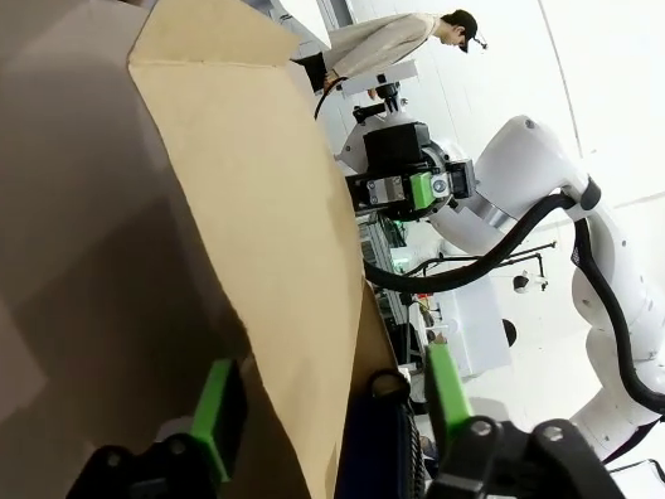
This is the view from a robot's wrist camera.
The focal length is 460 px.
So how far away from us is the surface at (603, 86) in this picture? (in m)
Around 3.4 m.
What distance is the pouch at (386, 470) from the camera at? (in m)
Around 0.3 m.
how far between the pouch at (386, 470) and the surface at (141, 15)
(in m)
Around 0.4 m.
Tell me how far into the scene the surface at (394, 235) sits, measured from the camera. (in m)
Around 2.5 m.
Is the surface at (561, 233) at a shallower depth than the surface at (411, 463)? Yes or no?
No.
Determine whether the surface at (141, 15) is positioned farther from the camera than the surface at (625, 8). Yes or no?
No.
